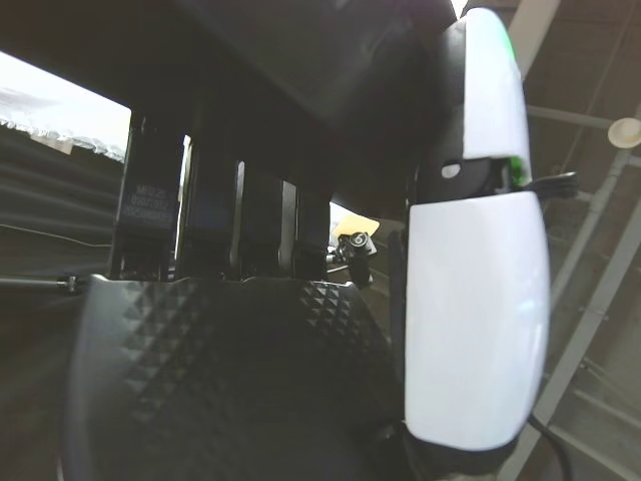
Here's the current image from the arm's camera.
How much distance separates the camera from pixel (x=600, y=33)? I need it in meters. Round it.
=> 2.23 m
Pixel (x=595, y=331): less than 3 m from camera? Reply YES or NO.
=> YES
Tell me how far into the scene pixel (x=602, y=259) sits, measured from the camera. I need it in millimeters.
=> 2018 mm
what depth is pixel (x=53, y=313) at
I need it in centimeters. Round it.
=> 47 cm
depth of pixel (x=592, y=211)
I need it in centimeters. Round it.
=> 188 cm
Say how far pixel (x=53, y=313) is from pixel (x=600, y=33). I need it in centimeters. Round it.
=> 334 cm
